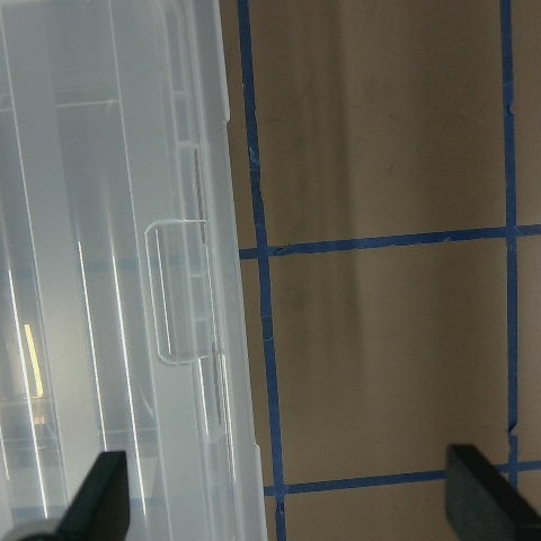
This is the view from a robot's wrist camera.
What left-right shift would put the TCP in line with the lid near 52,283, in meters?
0.184 m left.

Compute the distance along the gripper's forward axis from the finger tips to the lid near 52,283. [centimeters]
30.2 cm.

